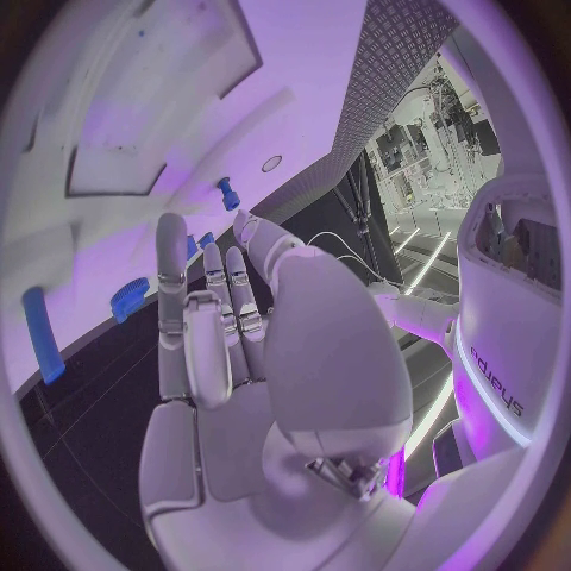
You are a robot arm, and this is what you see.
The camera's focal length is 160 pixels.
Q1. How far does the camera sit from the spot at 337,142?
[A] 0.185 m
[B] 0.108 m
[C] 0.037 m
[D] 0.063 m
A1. [A]

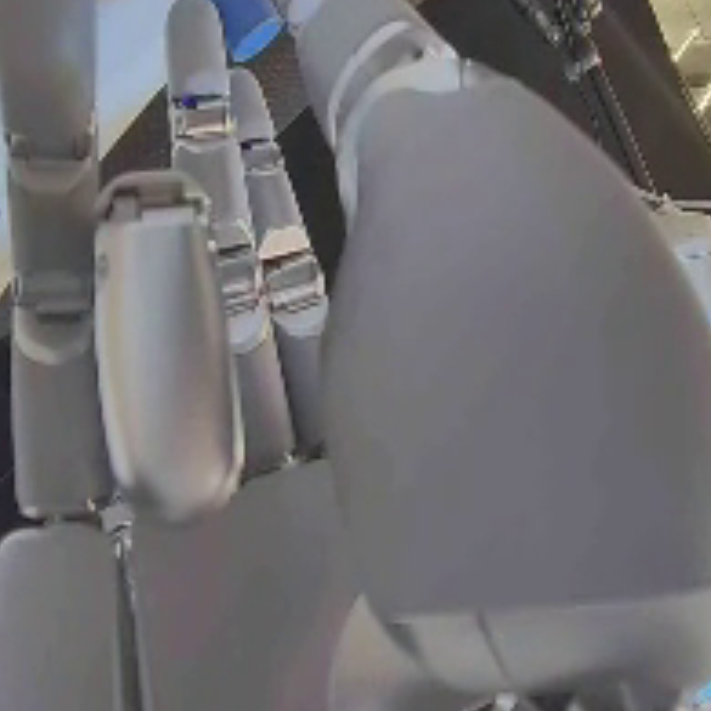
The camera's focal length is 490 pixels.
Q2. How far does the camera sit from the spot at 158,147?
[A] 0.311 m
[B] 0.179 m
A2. [A]

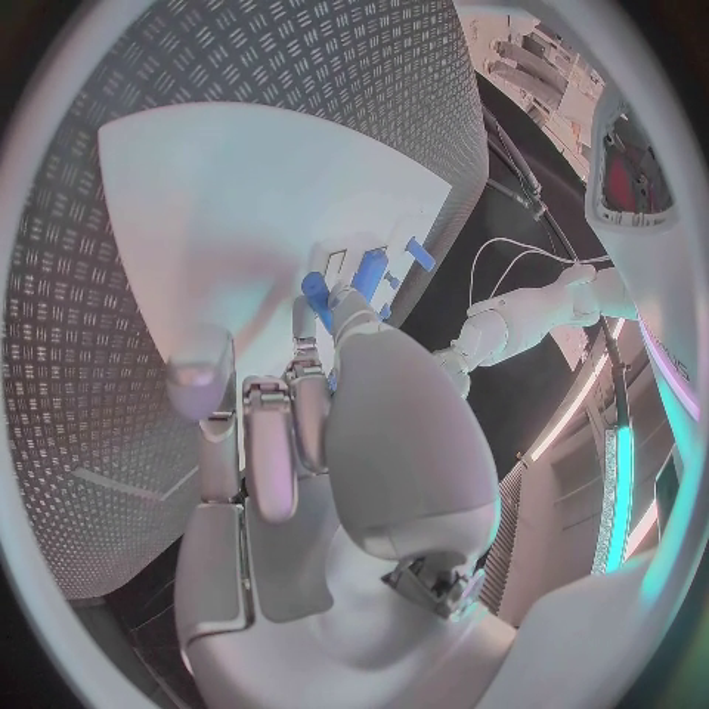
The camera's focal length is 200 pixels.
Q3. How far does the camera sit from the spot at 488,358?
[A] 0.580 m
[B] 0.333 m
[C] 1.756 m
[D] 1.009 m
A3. [B]

